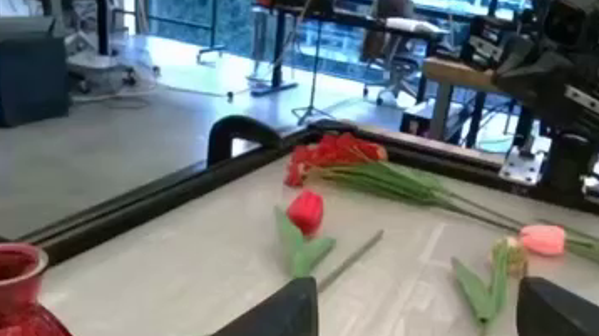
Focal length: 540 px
Operator: What's the camera depth reading for the surface at (x=201, y=219)?
Robot: 52.9 cm.
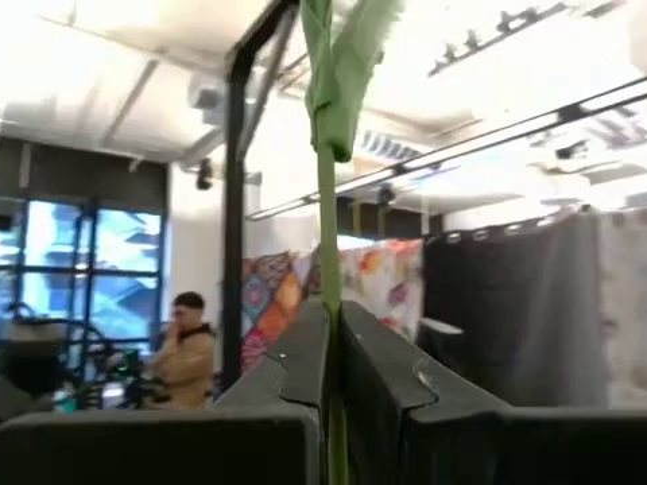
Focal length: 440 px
Operator: What's the camera depth reading for the surface at (x=607, y=450)?
Robot: 3.7 cm.
